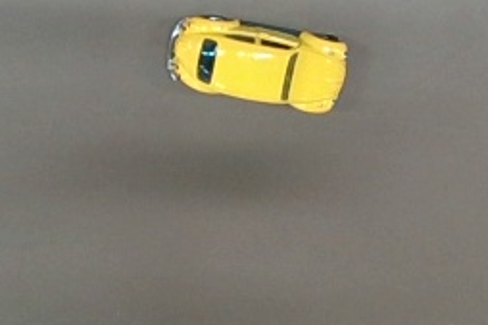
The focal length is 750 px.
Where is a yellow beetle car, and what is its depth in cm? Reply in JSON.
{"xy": [256, 62], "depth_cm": 43.8}
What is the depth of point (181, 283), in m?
0.511
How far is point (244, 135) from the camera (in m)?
0.485
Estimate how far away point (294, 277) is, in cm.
51.2
